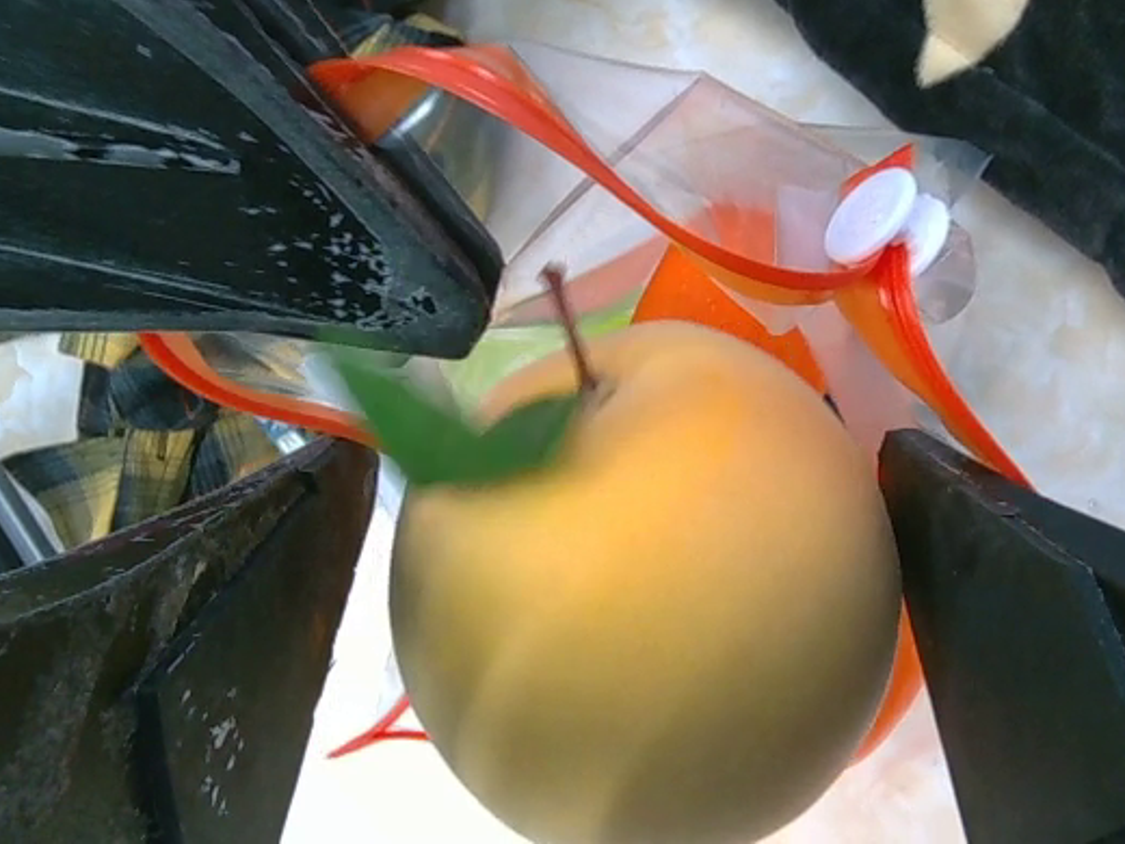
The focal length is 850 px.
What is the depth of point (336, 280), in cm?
10.4
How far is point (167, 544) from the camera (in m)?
0.092
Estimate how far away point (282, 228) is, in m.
0.098
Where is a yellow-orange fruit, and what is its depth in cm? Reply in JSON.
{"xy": [652, 628], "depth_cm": 10.5}
